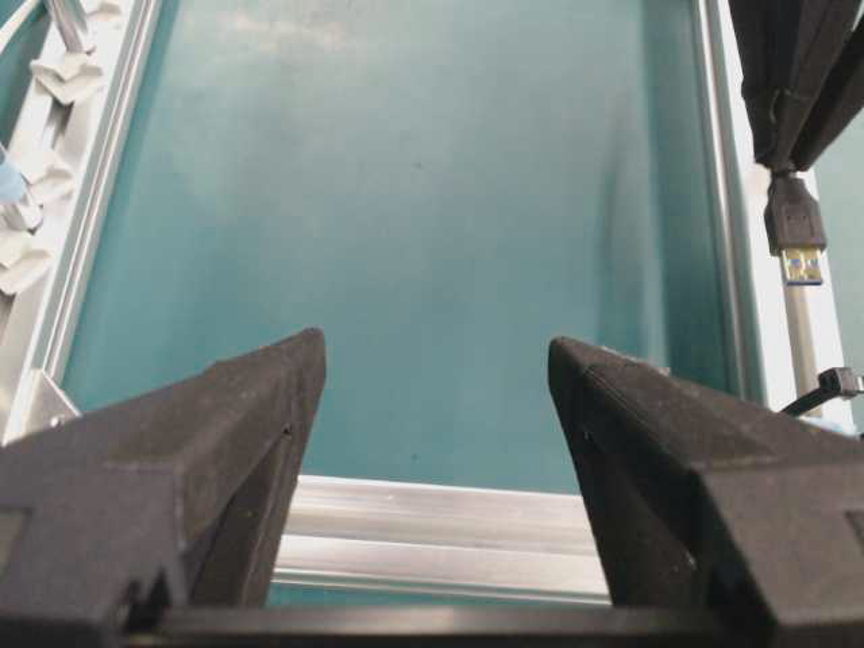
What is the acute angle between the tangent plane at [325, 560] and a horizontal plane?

9°.

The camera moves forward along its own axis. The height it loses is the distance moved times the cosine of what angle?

25°.

